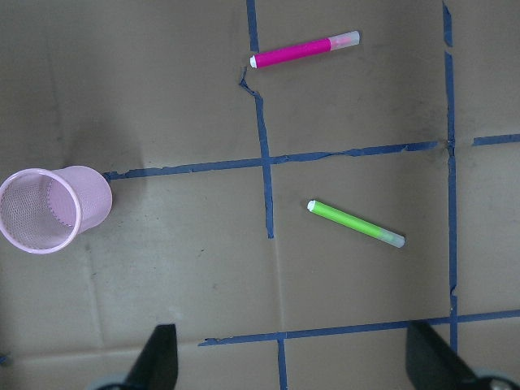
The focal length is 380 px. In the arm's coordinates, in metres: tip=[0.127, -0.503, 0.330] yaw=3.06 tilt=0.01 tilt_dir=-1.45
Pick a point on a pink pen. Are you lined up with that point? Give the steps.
Pink pen: at (261, 60)
Where the gripper would land: (272, 218)
Gap right in the image ≈ -0.012 m
Gap up in the image ≈ 0.197 m
Image right, in the arm's axes = (cos(yaw), sin(yaw)) = (cos(3.06), sin(3.06)) = (-0.997, 0.082)
Image up, in the arm's axes = (-sin(yaw), cos(yaw)) = (-0.082, -0.997)
Move = gap right × image right + gap up × image up = -0.012 × (-0.997, 0.082) + 0.197 × (-0.082, -0.997) = (-0.004, -0.197) m
Goal = tip + move = (0.127, -0.503) + (-0.004, -0.197) = (0.123, -0.700) m
Length of the move = √((-0.004)² + (-0.197)²) = 0.197 m
Lined up (within 0.02 m)? 0.197 ≥ 0.02, so no
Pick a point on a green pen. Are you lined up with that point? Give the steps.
Green pen: at (317, 207)
Where the gripper would land: (272, 218)
Gap right in the image ≈ 0.057 m
Gap up in the image ≈ 0.016 m
Image right, in the arm's axes = (cos(yaw), sin(yaw)) = (cos(3.06), sin(3.06)) = (-0.997, 0.082)
Image up, in the arm's axes = (-sin(yaw), cos(yaw)) = (-0.082, -0.997)
Move = gap right × image right + gap up × image up = 0.057 × (-0.997, 0.082) + 0.016 × (-0.082, -0.997) = (-0.058, -0.011) m
Goal = tip + move = (0.127, -0.503) + (-0.058, -0.011) = (0.069, -0.514) m
Length of the move = √((-0.058)² + (-0.011)²) = 0.059 m
Lined up (within 0.02 m)? 0.059 ≥ 0.02, so no
